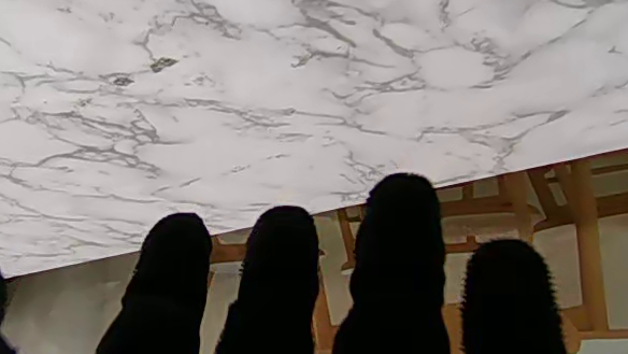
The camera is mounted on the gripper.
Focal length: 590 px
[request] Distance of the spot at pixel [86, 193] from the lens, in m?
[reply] 0.415 m
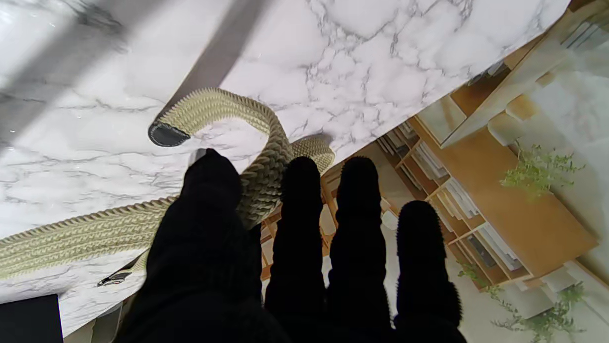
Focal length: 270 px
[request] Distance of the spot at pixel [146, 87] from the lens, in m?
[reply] 0.213 m
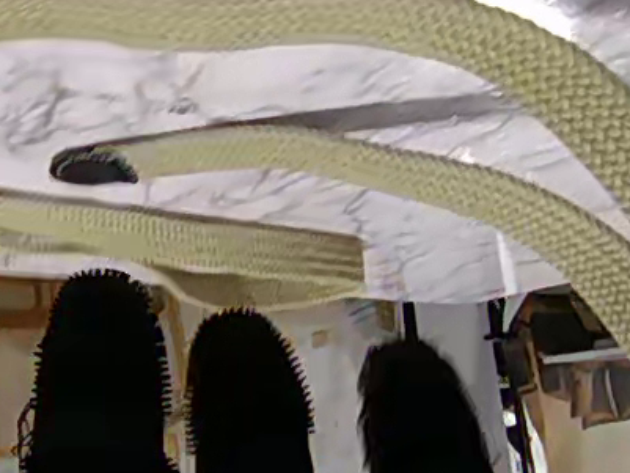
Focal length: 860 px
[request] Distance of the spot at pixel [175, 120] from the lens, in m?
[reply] 0.345 m
